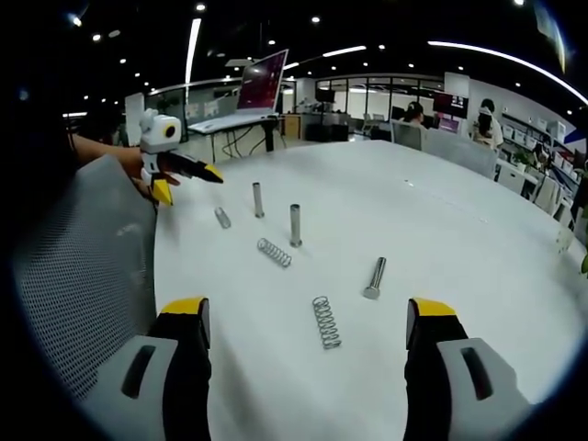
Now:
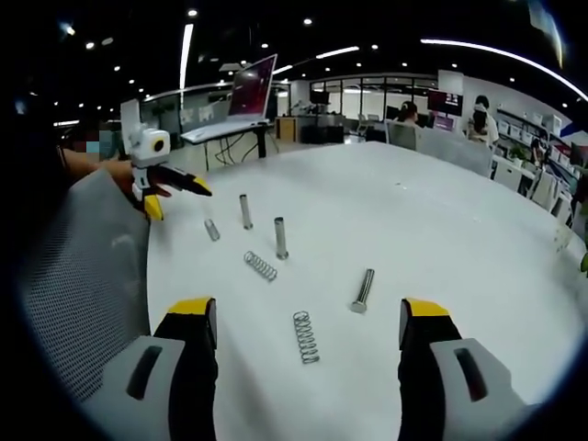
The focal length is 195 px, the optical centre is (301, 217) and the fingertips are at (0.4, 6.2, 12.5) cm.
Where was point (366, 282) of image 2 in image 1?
[378, 269]
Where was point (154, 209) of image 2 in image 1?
[163, 194]
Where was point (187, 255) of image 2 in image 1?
[197, 243]
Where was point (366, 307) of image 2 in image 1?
[379, 292]
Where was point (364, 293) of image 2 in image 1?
[376, 279]
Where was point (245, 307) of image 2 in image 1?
[259, 293]
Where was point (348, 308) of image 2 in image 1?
[361, 294]
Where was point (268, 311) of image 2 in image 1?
[284, 298]
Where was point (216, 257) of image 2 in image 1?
[227, 245]
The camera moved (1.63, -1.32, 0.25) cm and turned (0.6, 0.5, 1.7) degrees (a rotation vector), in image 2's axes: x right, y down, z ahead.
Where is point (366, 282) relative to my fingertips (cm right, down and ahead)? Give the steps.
Same point in image 1: (378, 269)
Lens distortion: too large to triangulate
Estimated depth ~ 20.5 cm
Right of the camera ~ 7.3 cm
Down from the camera ~ 7.3 cm
Offset = (right, down, depth) - fingertips = (7.3, 7.3, 20.5) - (0.4, 6.2, 12.5) = (6.9, 1.1, 8.0) cm
Is that point where the fingertips would close? no
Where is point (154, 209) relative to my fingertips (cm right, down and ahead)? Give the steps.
Same point in image 1: (163, 194)
Lens distortion: too large to triangulate
Estimated depth ~ 22.8 cm
Right of the camera ~ -21.6 cm
Down from the camera ~ -1.1 cm
Offset = (right, down, depth) - fingertips = (-21.6, -1.1, 22.8) - (0.4, 6.2, 12.5) = (-22.0, -7.3, 10.3) cm
Is that point where the fingertips would close? no
